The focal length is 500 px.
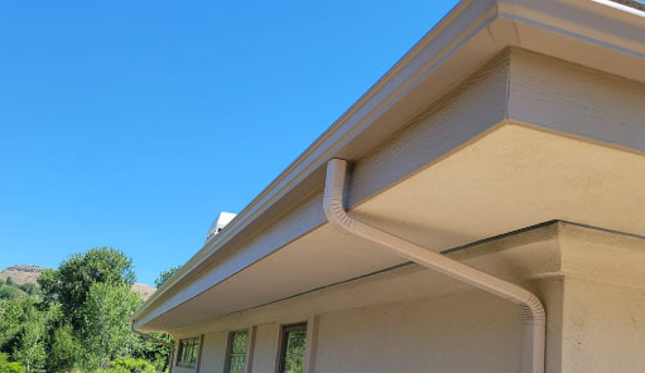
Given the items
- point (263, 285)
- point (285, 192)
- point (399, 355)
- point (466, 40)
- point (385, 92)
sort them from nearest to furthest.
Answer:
point (466, 40) → point (385, 92) → point (285, 192) → point (399, 355) → point (263, 285)

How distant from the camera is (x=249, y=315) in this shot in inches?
244

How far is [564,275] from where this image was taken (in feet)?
6.66

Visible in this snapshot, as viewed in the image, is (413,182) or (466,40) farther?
(413,182)

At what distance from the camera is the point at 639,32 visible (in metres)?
1.18

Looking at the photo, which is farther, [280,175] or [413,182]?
[280,175]

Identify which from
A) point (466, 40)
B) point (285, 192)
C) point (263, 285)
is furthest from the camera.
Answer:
point (263, 285)

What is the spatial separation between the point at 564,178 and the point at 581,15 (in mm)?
472

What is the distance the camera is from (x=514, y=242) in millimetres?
2009

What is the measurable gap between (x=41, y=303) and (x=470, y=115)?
151 feet

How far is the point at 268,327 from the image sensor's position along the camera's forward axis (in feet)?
19.2

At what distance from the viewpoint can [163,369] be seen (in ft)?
104

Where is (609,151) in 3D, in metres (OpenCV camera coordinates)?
(0.70, -0.08, 1.24)

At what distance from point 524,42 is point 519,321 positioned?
150 centimetres

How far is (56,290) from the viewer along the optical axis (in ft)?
131

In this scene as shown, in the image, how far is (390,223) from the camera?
2.09 meters

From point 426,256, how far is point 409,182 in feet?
1.67

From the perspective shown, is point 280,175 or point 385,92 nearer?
point 385,92

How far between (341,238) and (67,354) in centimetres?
3278

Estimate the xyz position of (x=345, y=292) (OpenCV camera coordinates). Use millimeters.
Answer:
(166, 779, 3643)

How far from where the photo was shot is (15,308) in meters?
31.4

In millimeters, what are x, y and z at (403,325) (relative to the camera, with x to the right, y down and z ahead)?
(520, 899, 3210)

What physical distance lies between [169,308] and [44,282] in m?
39.0
